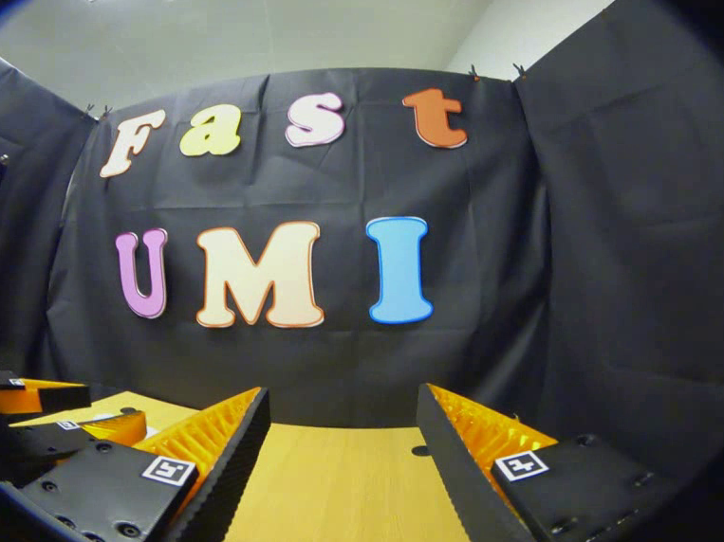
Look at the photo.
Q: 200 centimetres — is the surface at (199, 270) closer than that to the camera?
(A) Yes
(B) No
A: (A) Yes
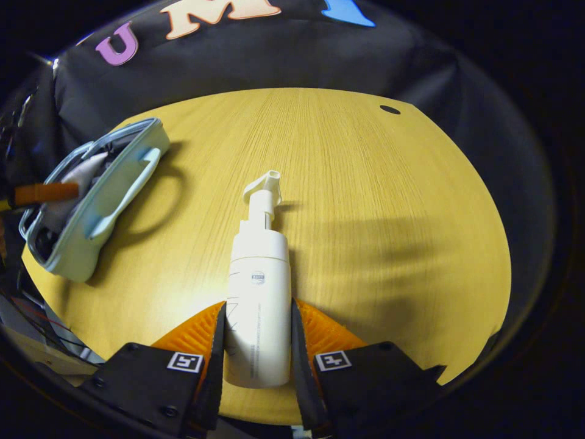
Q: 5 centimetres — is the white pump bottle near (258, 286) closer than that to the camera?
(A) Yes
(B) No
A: (B) No
